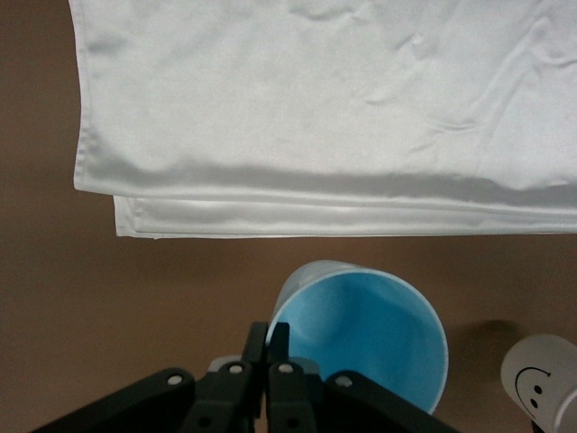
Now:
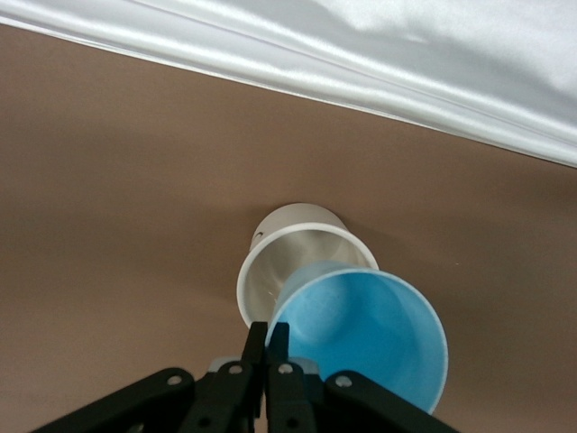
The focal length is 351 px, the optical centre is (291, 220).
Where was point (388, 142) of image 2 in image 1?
[547, 249]
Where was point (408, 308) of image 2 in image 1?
moved
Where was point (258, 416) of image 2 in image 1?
on the gripper
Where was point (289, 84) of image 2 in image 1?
[476, 231]
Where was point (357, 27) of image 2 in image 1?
[517, 186]
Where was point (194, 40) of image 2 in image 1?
[409, 219]
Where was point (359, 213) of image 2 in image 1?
[533, 300]
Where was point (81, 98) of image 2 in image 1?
hidden
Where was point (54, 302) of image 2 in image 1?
hidden
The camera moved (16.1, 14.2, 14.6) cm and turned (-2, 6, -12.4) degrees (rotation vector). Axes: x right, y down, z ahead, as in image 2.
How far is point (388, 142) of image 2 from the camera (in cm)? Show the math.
Same point in image 1: (547, 249)
Lens distortion: small
Without the rotation = (547, 249) rotated by (2, -6, 12.4) degrees = (484, 282)
Disparity in y = 282 − 142 = 140 px
Pixels from centre = 282 − 220 = 62 px
Depth = (focal length × move down − pixels from centre × move ahead) ÷ disparity = (351 × 14.2 − 62 × 14.6) ÷ 140 = (4984.2 − 905.2) ÷ 140 = 4079 ÷ 140 = 29.1 cm
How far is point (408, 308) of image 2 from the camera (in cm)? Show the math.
Same point in image 1: it moved, so can't triangulate
Estimated depth ≈ 17.8 cm
